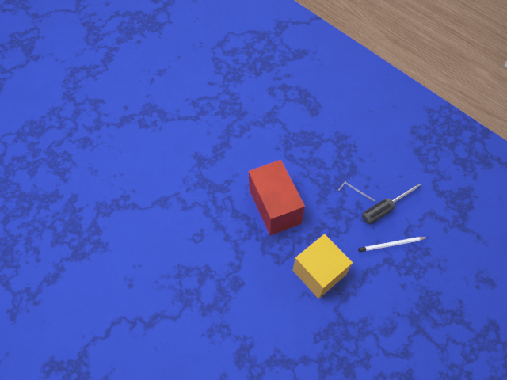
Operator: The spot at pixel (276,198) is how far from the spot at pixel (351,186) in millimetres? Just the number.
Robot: 157
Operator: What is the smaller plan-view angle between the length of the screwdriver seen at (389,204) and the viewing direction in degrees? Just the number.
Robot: 59
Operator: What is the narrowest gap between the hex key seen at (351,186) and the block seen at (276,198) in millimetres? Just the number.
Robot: 85
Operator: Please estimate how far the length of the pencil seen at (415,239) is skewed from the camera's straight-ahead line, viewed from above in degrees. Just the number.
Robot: 80
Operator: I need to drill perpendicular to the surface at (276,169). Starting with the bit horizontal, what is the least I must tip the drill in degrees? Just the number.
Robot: 90
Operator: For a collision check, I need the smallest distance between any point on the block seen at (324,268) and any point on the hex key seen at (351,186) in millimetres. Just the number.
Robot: 112
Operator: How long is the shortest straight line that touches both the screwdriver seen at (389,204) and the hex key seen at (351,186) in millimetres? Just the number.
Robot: 10
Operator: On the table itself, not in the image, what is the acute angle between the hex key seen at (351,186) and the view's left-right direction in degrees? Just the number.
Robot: 38
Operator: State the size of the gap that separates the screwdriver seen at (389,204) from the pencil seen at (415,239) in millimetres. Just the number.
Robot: 35
